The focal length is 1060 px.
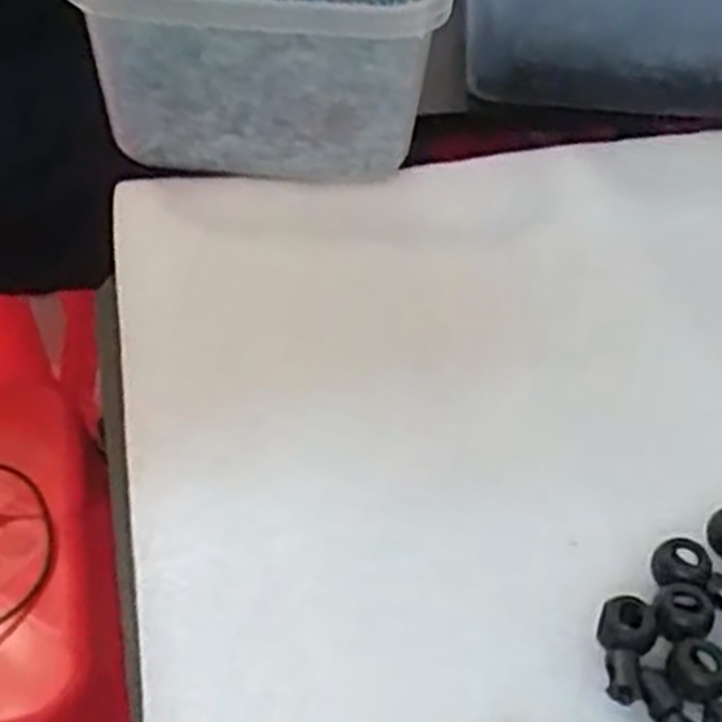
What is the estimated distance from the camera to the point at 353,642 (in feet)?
1.01

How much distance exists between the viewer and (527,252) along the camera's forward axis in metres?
0.44

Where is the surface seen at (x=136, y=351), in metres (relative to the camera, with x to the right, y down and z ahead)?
(-0.081, -0.003, 0.384)

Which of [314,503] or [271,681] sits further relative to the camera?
[314,503]

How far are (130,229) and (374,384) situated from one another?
4.99 inches

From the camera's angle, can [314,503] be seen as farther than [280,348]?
No

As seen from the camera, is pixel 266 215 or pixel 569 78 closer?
pixel 266 215

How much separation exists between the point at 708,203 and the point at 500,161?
9.6 centimetres

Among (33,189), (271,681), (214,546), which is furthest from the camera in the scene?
(33,189)

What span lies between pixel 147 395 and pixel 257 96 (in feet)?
0.62

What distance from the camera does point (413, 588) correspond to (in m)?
0.33

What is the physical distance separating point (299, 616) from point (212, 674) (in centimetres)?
3.1

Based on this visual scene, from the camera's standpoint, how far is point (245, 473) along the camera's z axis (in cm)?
35.3

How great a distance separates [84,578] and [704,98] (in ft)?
1.46

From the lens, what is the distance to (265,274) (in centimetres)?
42.3

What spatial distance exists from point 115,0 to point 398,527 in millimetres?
231

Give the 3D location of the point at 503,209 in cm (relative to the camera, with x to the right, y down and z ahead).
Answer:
(6.2, -6.6, 46.3)

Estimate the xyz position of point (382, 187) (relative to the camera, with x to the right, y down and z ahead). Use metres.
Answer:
(0.010, -0.077, 0.476)

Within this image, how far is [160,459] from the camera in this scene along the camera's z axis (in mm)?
351

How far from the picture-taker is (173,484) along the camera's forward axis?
0.34 meters

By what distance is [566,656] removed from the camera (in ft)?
1.00

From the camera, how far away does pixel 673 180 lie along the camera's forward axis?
1.564ft

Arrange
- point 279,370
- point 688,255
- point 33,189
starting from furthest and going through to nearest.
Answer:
point 33,189 → point 688,255 → point 279,370
